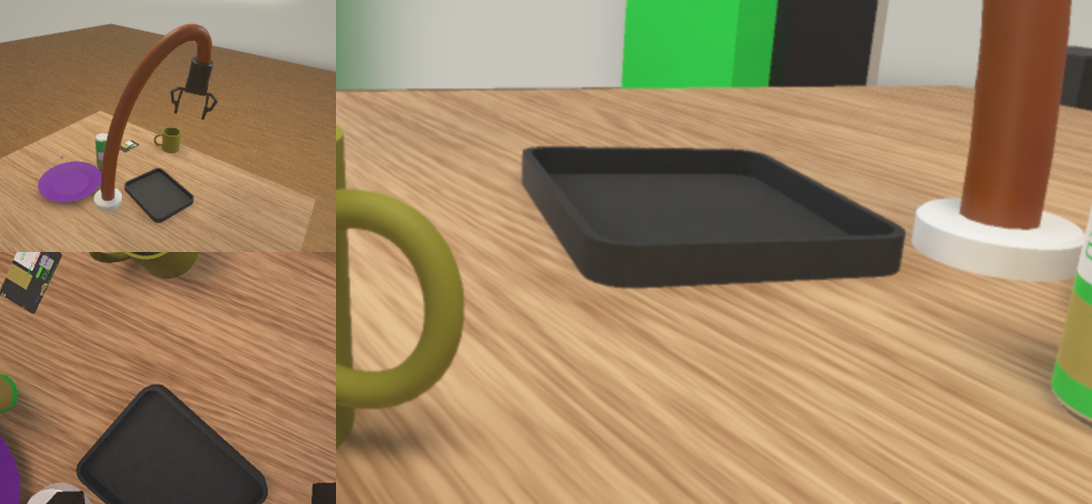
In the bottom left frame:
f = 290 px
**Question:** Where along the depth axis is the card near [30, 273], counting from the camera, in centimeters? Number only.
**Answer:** 39.2

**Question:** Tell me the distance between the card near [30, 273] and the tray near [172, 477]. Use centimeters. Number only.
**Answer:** 31.7

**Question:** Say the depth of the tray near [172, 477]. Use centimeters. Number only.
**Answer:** 38.1

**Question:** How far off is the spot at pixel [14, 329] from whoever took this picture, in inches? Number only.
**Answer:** 16.1

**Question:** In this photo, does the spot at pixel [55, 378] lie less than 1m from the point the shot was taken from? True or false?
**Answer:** true

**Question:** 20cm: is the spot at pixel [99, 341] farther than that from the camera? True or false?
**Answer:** true

